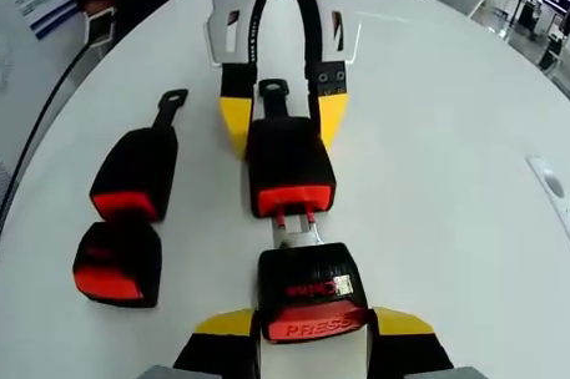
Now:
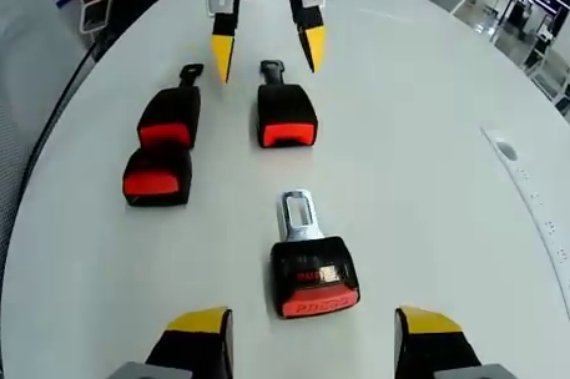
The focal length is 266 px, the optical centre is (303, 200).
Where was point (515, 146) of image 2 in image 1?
[561, 179]
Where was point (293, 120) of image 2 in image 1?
[300, 181]
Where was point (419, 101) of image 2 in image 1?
[459, 129]
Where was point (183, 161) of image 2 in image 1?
[146, 250]
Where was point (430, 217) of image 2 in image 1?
[481, 302]
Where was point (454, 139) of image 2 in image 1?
[502, 179]
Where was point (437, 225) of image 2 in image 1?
[487, 311]
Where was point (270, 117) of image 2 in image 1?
[265, 179]
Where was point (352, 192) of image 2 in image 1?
[384, 282]
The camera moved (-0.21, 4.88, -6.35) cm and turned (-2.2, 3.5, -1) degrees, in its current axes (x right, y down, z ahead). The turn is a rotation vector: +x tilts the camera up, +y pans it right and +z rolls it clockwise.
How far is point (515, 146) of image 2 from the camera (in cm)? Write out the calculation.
In image 1: (561, 179)
Lens distortion: too large to triangulate
Estimated depth ~ 30.9 cm
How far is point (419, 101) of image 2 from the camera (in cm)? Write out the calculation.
In image 1: (459, 129)
Lens distortion: too large to triangulate
Estimated depth ~ 30.6 cm
